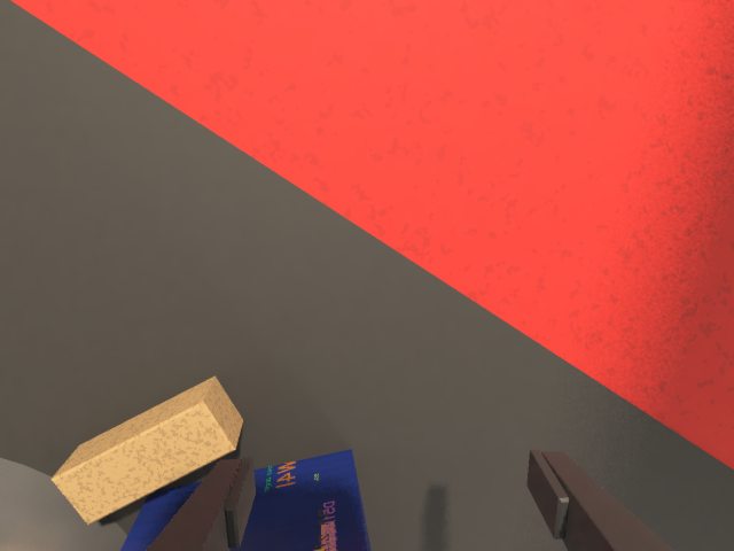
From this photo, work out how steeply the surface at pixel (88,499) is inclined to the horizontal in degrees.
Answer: 0
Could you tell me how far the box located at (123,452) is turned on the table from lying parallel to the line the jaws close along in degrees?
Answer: 26
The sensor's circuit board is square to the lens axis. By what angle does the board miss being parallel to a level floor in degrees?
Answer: 14
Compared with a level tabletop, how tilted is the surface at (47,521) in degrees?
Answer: 86
